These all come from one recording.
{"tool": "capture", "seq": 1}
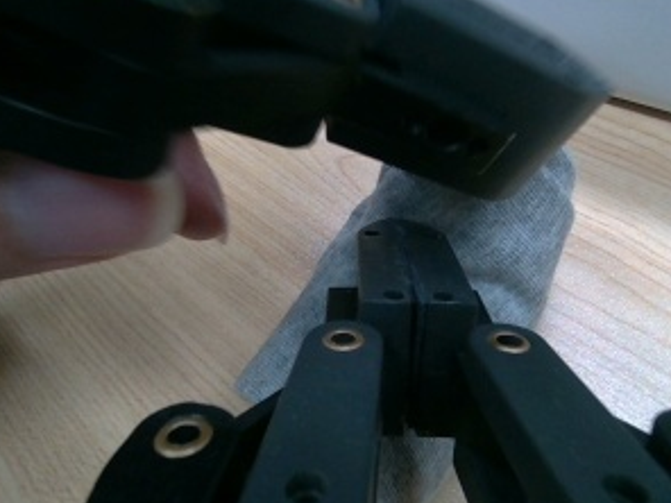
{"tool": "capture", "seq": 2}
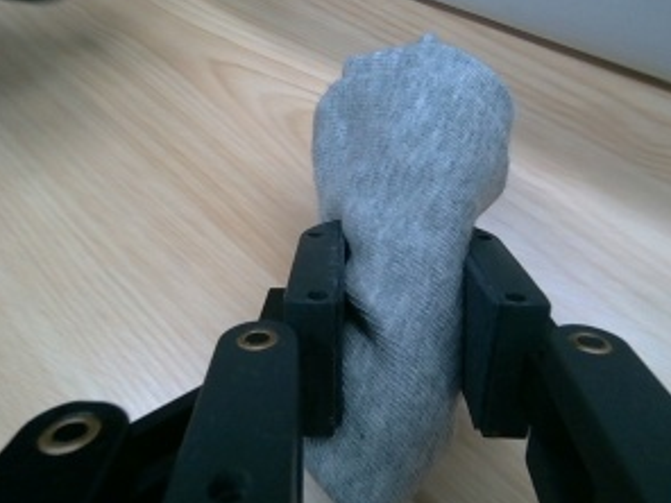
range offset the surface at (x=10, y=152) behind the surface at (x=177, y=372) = 5.5 cm
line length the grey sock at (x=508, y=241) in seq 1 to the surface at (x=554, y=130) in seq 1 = 4.2 cm
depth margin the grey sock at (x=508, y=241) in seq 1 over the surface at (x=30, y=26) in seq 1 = 7.3 cm
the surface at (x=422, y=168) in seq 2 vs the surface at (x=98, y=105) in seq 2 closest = The surface at (x=422, y=168) in seq 2
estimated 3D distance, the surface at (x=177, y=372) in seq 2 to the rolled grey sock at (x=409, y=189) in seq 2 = 8.5 cm
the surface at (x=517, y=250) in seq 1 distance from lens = 11.1 cm
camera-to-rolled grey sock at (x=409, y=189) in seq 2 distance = 8.4 cm
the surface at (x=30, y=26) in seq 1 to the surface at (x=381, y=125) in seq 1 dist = 3.8 cm
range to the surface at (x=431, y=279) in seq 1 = 8.8 cm
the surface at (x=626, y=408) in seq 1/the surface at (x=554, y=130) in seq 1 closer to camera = The surface at (x=554, y=130) in seq 1
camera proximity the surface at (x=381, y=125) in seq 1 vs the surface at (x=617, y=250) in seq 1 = The surface at (x=381, y=125) in seq 1
